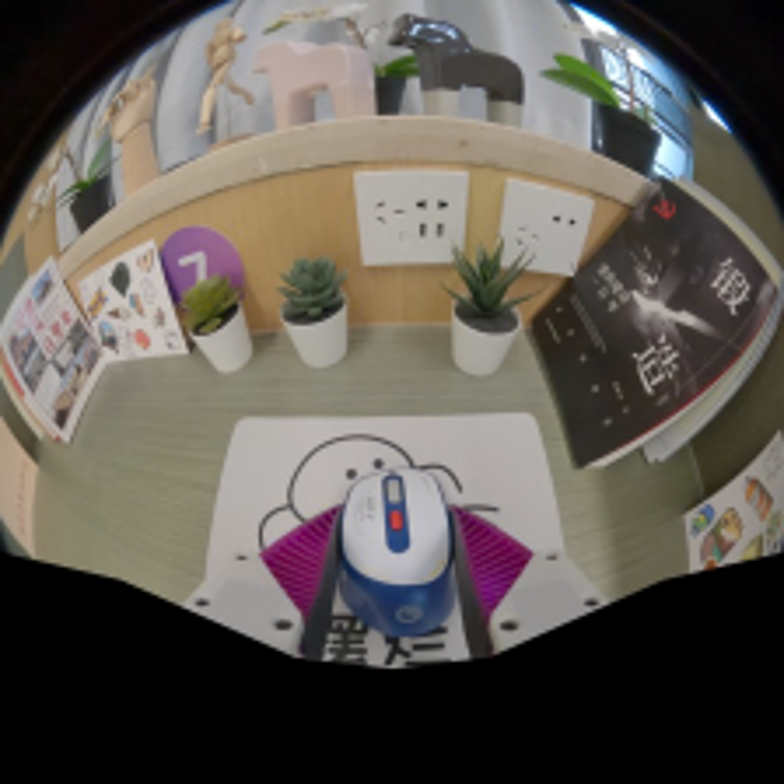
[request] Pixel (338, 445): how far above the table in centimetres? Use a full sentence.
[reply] Pixel (338, 445) is 0.0 centimetres above the table.
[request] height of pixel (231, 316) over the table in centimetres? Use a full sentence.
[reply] Measured up from the table, pixel (231, 316) is at 5.3 centimetres.
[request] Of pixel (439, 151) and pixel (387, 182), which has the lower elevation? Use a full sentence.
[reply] Of pixel (439, 151) and pixel (387, 182), pixel (387, 182) is lower.
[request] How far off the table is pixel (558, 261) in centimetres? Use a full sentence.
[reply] Relative to the table, the height of pixel (558, 261) is 9.0 centimetres.
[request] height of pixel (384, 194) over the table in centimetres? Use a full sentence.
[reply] Measured up from the table, pixel (384, 194) is at 14.3 centimetres.
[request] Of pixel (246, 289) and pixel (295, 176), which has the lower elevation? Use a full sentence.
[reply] Of pixel (246, 289) and pixel (295, 176), pixel (246, 289) is lower.
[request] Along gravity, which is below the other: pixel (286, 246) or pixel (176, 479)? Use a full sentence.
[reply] The one that's lower is pixel (176, 479).
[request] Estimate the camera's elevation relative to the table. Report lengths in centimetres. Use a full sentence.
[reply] The camera is 20.9 centimetres above the table.
